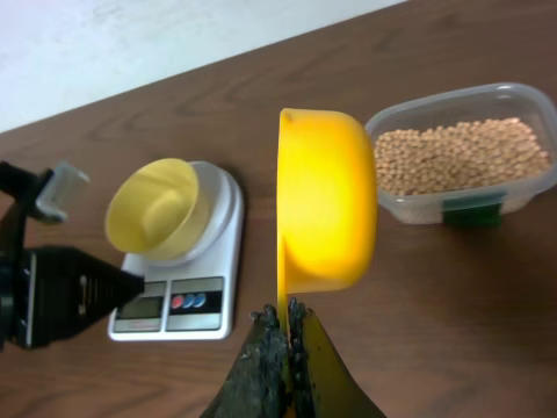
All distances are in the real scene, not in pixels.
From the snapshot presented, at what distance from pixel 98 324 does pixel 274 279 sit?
23.0cm

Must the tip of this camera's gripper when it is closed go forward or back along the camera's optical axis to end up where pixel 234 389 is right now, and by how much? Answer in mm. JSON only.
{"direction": "back", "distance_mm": 34}

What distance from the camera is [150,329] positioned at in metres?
0.40

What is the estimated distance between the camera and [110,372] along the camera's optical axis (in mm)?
412

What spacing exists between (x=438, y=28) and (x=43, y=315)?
1.818 ft

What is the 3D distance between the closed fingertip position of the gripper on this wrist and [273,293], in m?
0.30

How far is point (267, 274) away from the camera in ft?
1.33

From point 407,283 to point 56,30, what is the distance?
67.8cm

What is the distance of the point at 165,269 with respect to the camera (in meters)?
0.43

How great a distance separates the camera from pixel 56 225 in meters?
0.58

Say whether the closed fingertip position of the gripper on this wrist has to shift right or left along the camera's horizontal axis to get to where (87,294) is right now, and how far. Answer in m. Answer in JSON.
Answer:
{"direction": "left", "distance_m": 0.145}

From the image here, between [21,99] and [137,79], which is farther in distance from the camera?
[21,99]

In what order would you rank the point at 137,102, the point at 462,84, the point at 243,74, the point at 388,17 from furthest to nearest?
the point at 137,102 → the point at 243,74 → the point at 388,17 → the point at 462,84

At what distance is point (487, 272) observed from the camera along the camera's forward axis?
328 millimetres

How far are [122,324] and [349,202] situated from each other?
39.7 cm

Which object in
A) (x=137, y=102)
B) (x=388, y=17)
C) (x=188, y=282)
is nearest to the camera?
(x=188, y=282)

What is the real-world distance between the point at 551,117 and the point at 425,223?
13.3 centimetres

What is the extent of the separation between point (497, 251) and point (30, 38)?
771 millimetres

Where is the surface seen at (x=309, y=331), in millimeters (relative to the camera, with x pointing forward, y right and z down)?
(78, 6, 25)

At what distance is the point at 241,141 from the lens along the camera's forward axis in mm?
531

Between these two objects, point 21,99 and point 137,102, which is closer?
point 137,102

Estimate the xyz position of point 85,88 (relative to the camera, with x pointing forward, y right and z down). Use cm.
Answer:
(72.4, -37.6, -23.4)

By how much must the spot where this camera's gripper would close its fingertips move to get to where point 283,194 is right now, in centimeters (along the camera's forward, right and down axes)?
(0.4, 0.2, -3.8)

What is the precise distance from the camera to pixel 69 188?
276mm

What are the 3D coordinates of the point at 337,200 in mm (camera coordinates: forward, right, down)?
(98, 15, -2)

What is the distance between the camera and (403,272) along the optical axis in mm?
355

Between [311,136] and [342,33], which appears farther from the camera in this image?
[342,33]
